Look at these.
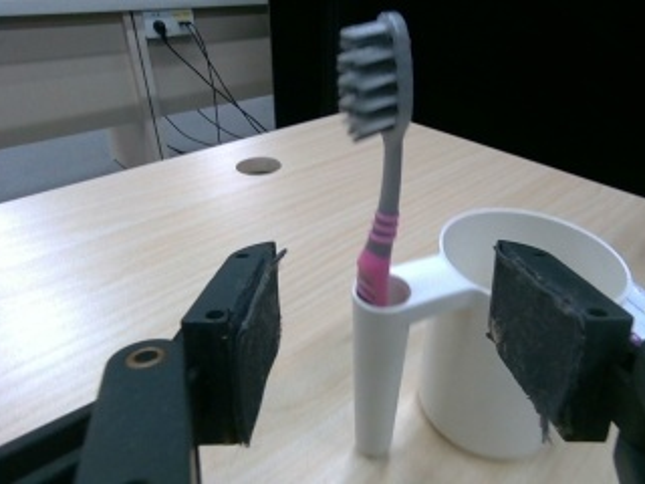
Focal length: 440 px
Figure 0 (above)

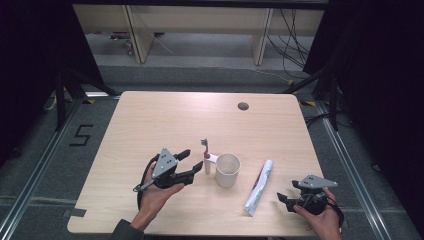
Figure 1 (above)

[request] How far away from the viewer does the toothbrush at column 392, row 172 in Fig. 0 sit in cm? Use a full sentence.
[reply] The image puts the toothbrush at column 392, row 172 in Fig. 0 at a depth of 12.8 cm.
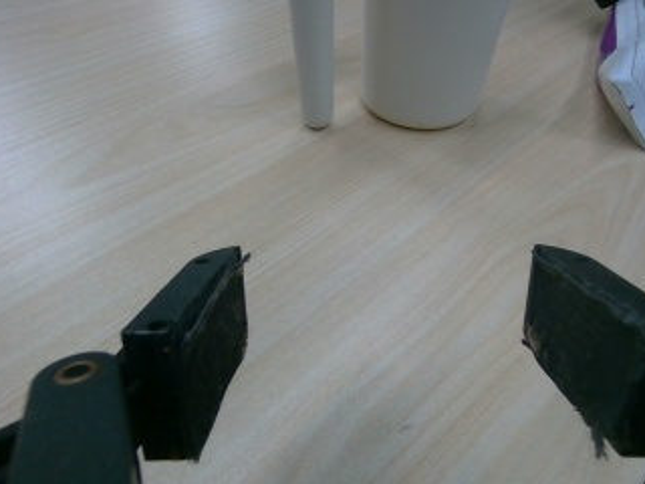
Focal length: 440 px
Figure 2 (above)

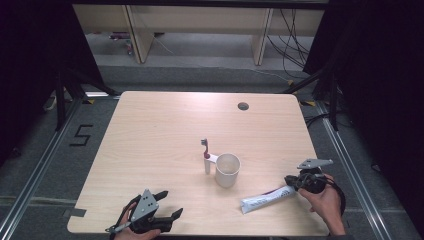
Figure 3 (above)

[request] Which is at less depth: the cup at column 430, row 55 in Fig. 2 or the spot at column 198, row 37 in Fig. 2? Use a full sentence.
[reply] When the cup at column 430, row 55 in Fig. 2 and the spot at column 198, row 37 in Fig. 2 are compared by distance to the camera, the closer is the cup at column 430, row 55 in Fig. 2.
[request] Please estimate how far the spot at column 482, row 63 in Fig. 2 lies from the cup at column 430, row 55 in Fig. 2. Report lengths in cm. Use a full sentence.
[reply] The distance of the spot at column 482, row 63 in Fig. 2 from the cup at column 430, row 55 in Fig. 2 is about 3.2 cm.
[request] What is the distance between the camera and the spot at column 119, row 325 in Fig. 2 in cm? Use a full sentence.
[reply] In camera coordinates, the spot at column 119, row 325 in Fig. 2 has a depth of 16.1 cm.
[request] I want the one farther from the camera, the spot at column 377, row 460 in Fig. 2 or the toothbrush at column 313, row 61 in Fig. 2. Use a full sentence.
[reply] Seen from the camera, of the spot at column 377, row 460 in Fig. 2 and the toothbrush at column 313, row 61 in Fig. 2 the further one is the toothbrush at column 313, row 61 in Fig. 2.
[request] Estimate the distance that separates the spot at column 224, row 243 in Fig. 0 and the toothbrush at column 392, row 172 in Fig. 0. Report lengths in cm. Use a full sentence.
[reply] The spot at column 224, row 243 in Fig. 0 and the toothbrush at column 392, row 172 in Fig. 0 sit about 25.3 cm from each other.
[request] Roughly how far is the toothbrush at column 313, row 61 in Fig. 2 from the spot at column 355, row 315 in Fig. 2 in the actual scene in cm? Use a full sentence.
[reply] From the toothbrush at column 313, row 61 in Fig. 2 to the spot at column 355, row 315 in Fig. 2 it is 12.4 cm.
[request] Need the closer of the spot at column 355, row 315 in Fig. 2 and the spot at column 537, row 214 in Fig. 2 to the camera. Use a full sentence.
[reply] From the camera's viewpoint, the closer of the spot at column 355, row 315 in Fig. 2 and the spot at column 537, row 214 in Fig. 2 is the spot at column 355, row 315 in Fig. 2.
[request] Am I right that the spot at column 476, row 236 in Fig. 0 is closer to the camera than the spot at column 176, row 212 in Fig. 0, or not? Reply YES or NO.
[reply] YES
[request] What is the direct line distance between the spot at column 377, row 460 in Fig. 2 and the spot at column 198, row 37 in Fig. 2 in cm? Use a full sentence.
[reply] The distance separating the spot at column 377, row 460 in Fig. 2 and the spot at column 198, row 37 in Fig. 2 is roughly 31.6 cm.
